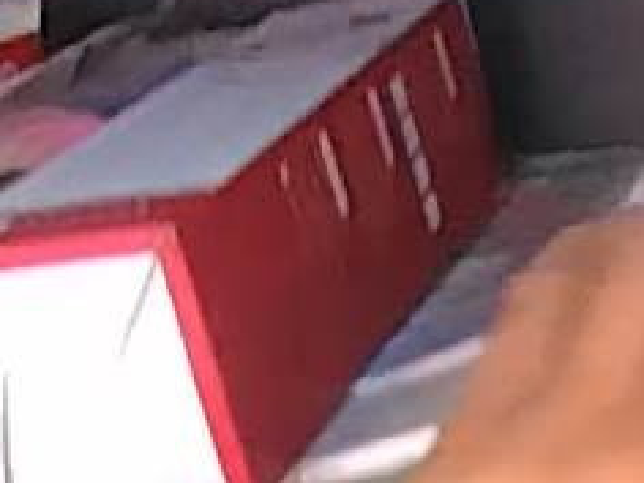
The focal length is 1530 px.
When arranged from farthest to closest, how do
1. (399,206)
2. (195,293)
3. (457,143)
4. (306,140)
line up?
(457,143)
(399,206)
(306,140)
(195,293)

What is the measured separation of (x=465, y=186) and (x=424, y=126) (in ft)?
0.111

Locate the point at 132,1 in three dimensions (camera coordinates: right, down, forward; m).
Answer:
(-0.071, -0.090, 0.589)

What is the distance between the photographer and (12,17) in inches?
22.14

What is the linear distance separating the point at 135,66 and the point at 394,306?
0.634ft

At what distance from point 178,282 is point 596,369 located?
104 mm

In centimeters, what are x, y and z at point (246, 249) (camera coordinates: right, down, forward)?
(-1.7, 0.2, 34.9)

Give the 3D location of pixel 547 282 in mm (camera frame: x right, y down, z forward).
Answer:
(41, 7, 277)

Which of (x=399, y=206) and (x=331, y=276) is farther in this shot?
(x=399, y=206)

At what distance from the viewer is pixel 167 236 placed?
0.323m

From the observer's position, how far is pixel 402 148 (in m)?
0.442

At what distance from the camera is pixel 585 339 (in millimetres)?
262

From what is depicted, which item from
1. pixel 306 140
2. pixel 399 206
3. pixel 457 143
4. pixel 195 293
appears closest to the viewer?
pixel 195 293

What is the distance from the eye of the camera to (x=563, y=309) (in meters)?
0.269

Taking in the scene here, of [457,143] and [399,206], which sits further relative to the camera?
[457,143]

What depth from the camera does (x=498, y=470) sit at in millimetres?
256

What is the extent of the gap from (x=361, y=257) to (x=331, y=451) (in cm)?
5.9

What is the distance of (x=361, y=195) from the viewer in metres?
0.411

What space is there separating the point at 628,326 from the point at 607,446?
0.022 metres

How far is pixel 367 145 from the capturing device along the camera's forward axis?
16.59 inches

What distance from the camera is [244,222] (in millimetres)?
351

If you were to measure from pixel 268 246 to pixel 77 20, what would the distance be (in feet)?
0.790
